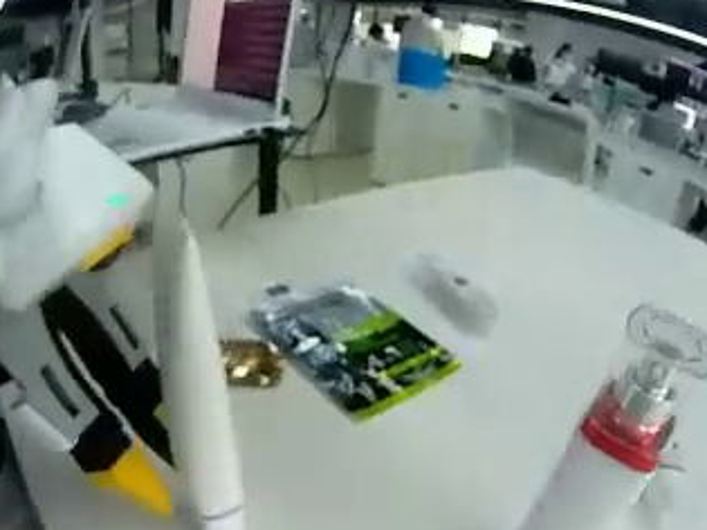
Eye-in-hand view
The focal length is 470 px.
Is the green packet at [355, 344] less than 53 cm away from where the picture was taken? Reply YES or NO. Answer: YES
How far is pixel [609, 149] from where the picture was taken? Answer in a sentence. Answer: The photo places pixel [609, 149] at a depth of 206.0 cm.
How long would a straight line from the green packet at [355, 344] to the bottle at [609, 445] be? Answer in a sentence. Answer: The Euclidean distance from the green packet at [355, 344] to the bottle at [609, 445] measures 26.7 cm.
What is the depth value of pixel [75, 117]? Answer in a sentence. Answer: From the look of it, pixel [75, 117] is 64.0 cm from the camera.
